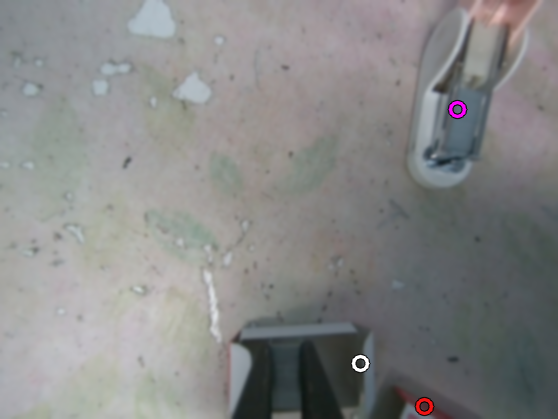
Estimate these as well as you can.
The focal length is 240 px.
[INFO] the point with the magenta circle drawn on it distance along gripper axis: 2 inches
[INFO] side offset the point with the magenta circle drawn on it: 3 inches right
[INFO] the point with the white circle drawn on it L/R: Right
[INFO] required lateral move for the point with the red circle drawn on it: Right
